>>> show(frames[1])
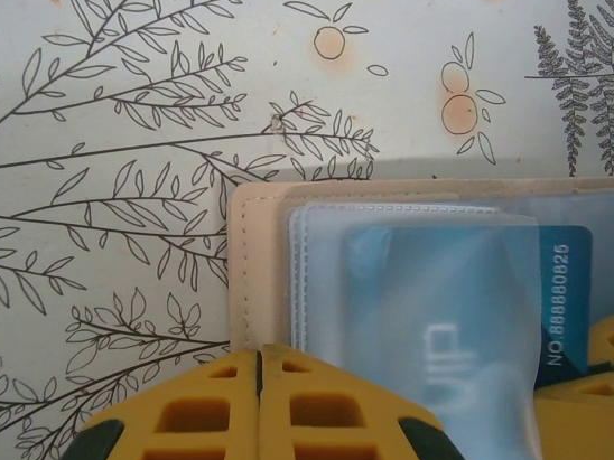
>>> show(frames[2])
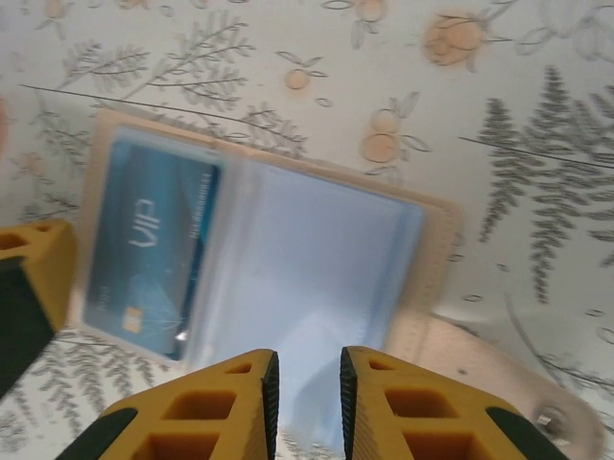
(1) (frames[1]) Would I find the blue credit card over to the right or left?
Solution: right
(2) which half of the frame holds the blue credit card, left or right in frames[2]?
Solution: left
